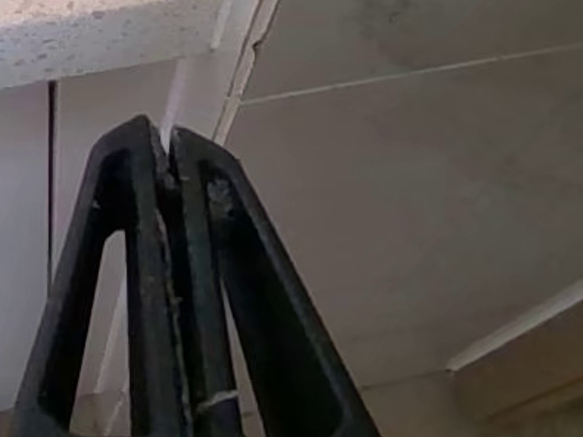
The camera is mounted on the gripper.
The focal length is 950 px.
- Quick one: the point at 22,56 or the point at 421,68, which is farther out from the camera? Answer in a sentence.
- Between the point at 421,68 and the point at 22,56, the more distant from the lens is the point at 421,68.
- Would you say the point at 140,58 sits under 20 centimeters away from the camera? Write 1 for yes and 0 for no.
- 0
- The point at 430,383 is how far from the point at 421,68? Answer in a sentence.
- The straight-line distance between the point at 421,68 and the point at 430,383 is 94.9 centimeters.
- Tell me which of the point at 430,383 and the point at 563,381 sits nearer to the lens. Answer in a sentence.
- When the point at 430,383 and the point at 563,381 are compared by distance to the camera, the closer is the point at 563,381.
- For the log: distance between the point at 22,56 and the point at 290,83? Answer in a sentence.
- The distance from the point at 22,56 to the point at 290,83 is 9.6 centimeters.
- For this image, determine the depth of the point at 290,83. Answer in a sentence.
- In this image, the depth of the point at 290,83 is roughly 34.0 centimeters.
